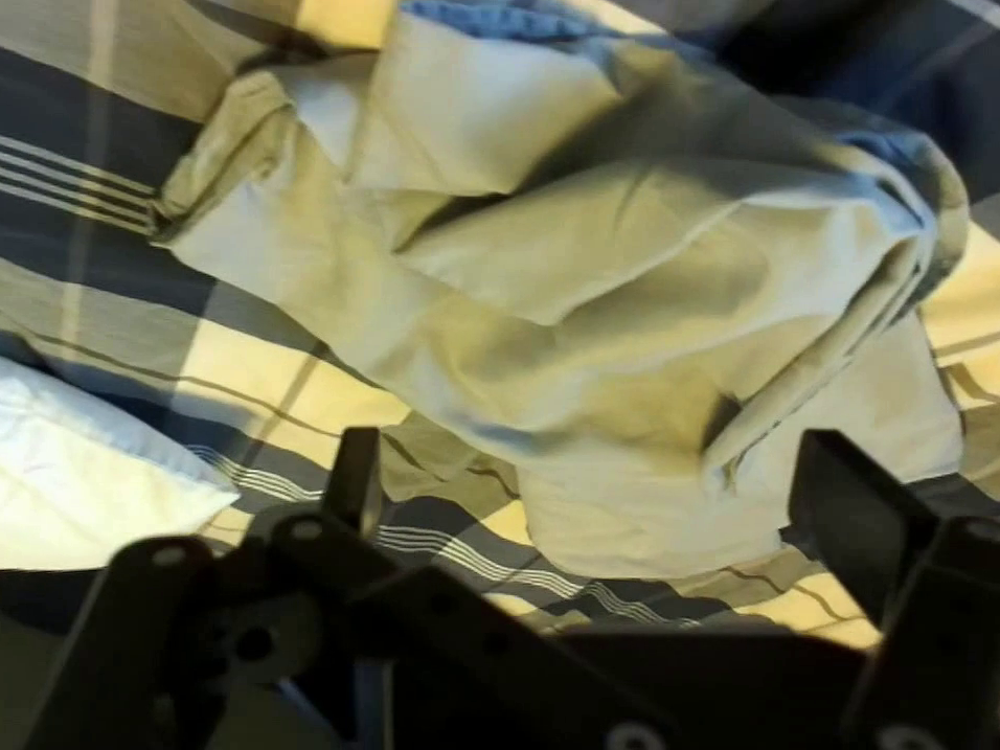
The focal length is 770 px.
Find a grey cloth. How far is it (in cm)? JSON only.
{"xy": [600, 246], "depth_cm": 32.7}
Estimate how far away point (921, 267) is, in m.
0.300
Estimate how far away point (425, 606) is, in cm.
9.1
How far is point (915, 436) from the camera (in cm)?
45.7
